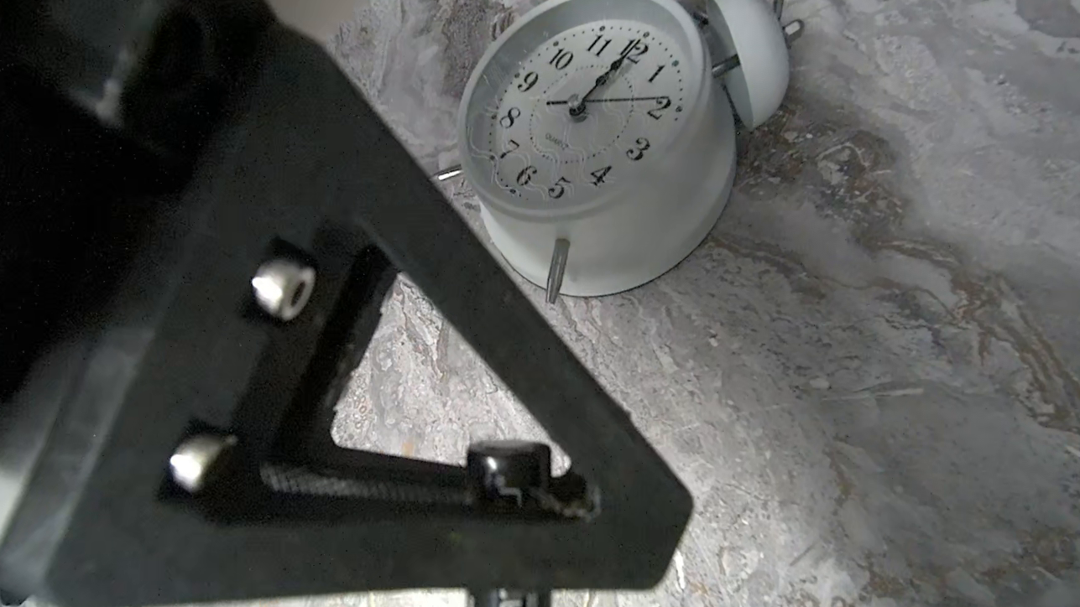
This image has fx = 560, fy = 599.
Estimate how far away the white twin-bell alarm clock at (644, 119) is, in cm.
22.9
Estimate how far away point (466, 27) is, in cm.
33.8
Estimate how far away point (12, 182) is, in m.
0.048
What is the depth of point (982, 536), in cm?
16.9
